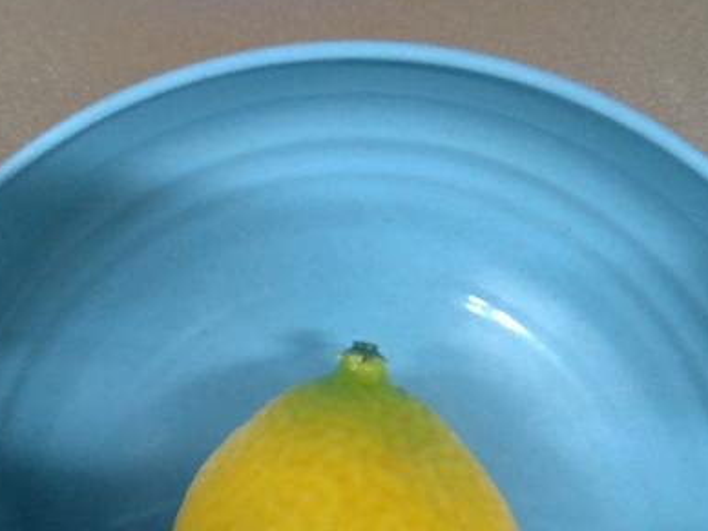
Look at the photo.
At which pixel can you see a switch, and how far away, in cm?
no switch visible
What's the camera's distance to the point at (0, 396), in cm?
about 13.2 cm
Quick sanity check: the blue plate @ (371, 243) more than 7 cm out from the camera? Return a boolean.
true
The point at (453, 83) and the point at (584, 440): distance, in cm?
about 7.1 cm
